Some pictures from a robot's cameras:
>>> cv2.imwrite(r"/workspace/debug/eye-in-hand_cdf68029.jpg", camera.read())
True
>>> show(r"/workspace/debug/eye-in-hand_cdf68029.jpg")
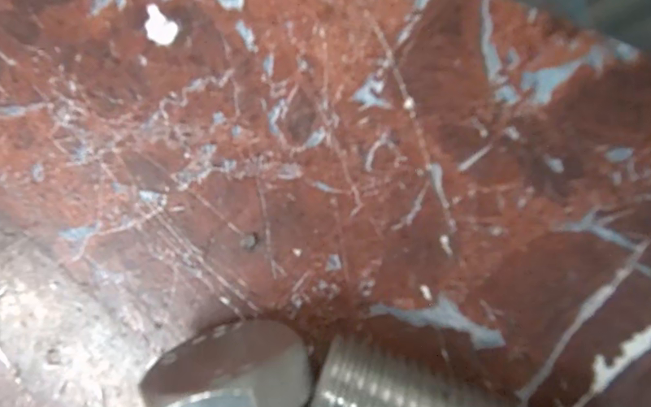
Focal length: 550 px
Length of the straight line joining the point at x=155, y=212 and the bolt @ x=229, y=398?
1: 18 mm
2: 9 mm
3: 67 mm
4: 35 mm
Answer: 4
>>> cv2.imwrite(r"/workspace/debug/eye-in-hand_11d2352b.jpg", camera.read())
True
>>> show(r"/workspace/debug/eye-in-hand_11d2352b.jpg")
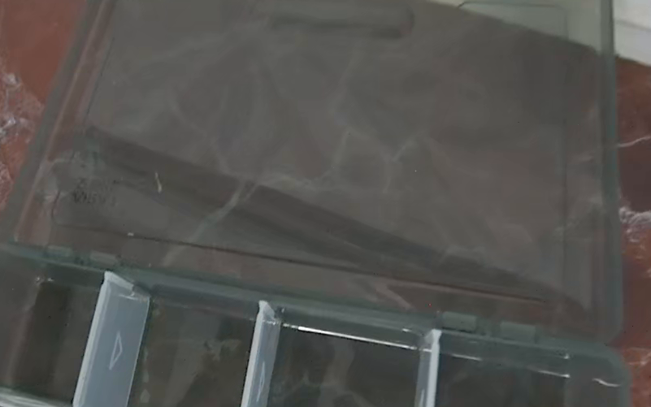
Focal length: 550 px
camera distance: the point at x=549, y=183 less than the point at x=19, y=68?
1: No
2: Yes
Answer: 2
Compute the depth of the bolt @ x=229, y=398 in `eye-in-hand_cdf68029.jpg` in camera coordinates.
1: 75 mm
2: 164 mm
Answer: 1
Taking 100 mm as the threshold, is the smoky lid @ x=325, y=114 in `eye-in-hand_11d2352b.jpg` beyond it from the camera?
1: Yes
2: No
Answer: 1
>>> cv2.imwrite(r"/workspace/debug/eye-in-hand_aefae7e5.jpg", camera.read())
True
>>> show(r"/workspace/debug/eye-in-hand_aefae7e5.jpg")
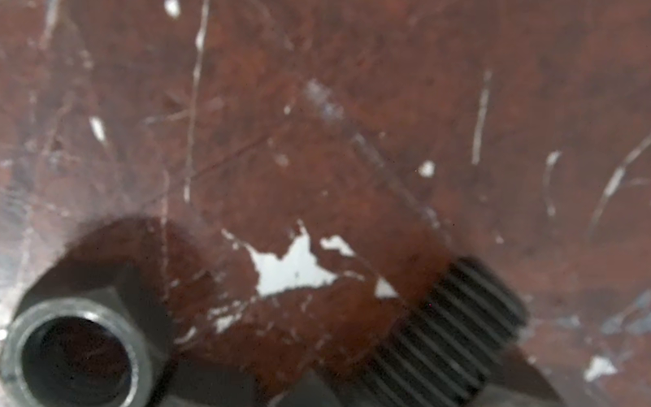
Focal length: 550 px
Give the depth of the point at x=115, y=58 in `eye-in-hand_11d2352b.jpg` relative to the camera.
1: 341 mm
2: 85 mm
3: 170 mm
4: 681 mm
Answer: 1
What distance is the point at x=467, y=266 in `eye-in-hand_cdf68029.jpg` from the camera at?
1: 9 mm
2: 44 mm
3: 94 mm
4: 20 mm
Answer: 3
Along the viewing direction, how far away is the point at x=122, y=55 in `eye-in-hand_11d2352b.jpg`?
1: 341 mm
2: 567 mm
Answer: 1
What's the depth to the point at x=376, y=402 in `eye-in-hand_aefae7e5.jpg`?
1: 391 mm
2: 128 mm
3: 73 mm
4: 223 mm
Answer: 3
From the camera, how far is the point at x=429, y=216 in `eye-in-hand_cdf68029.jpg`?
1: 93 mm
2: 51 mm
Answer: 1
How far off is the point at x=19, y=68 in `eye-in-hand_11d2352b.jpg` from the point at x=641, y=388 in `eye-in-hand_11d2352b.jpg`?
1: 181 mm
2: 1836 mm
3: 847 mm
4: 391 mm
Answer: 4
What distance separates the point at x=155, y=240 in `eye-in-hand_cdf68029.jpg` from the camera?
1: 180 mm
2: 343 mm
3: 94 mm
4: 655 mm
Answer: 3
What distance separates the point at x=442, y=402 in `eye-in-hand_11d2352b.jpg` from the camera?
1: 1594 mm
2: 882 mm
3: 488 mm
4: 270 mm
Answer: 4
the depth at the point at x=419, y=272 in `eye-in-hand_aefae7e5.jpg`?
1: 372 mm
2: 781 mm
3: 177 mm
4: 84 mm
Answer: 4
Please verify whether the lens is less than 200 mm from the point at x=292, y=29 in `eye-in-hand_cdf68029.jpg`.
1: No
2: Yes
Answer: 2
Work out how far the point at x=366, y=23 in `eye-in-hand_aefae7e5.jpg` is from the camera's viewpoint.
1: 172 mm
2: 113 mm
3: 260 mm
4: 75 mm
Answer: 4
